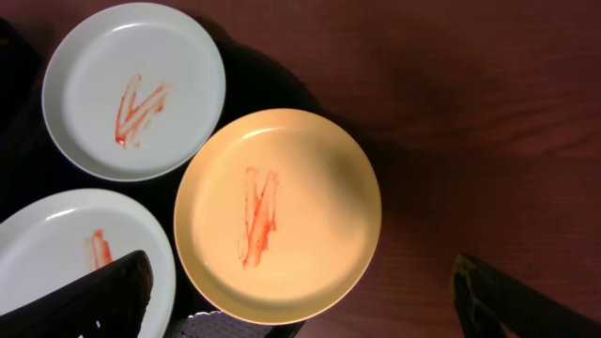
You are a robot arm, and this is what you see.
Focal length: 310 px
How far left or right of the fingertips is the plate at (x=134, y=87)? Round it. I'd say 17 cm left.
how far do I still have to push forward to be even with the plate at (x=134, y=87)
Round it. 25 cm.
